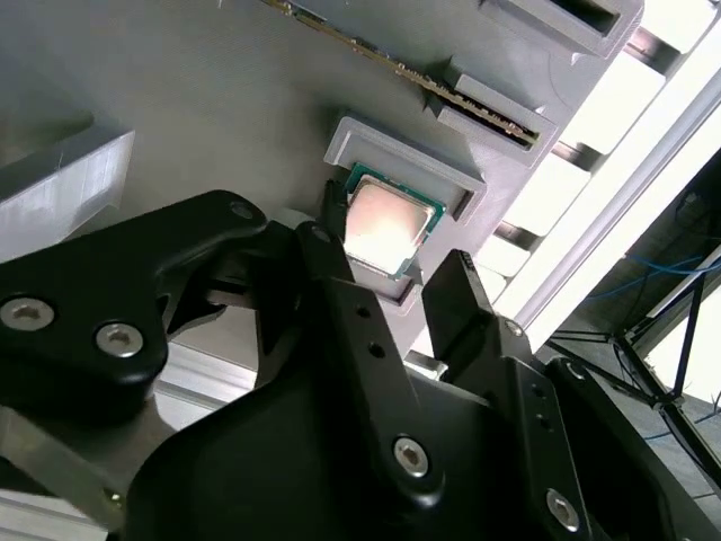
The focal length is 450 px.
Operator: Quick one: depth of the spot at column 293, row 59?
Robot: 0.149 metres
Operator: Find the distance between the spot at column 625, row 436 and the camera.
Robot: 0.094 metres
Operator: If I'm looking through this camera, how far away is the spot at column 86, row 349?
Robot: 0.063 metres
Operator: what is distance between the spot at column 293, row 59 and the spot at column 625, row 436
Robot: 0.144 metres
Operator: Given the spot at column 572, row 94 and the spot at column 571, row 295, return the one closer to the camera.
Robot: The spot at column 572, row 94
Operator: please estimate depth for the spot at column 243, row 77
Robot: 0.153 metres
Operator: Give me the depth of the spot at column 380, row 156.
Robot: 0.156 metres
